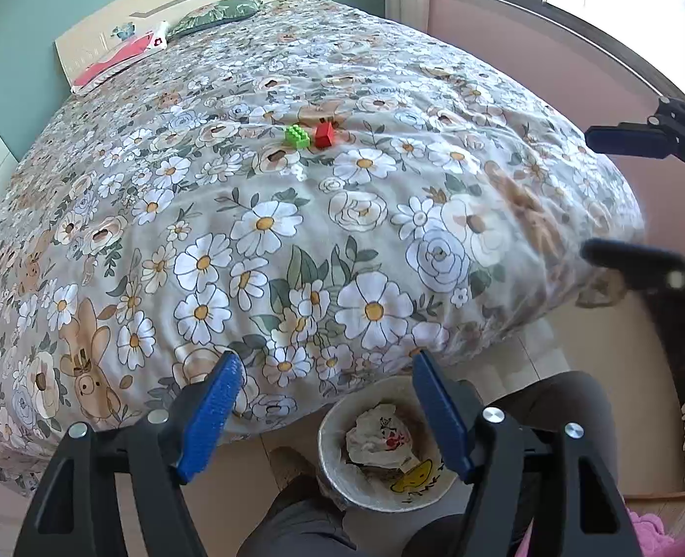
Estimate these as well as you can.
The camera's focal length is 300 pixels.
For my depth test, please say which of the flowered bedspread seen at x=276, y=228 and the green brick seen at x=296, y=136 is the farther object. green brick
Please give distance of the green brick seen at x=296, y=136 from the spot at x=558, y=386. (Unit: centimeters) 54.8
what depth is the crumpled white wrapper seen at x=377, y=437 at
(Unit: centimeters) 58.2
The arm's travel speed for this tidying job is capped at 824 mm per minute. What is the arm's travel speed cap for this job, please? 824 mm per minute
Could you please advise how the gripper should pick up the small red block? Close the jaws gently on two opposite sides of the block, taking care not to pinch the fabric beneath it.
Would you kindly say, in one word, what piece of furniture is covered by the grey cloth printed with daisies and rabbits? Bed
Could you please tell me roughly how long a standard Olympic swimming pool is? A standard Olympic swimming pool is 50 metres long.
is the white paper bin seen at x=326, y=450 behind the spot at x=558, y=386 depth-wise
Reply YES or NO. YES
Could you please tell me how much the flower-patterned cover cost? I'm sorry, but the price of the cover can't be told from the photo.
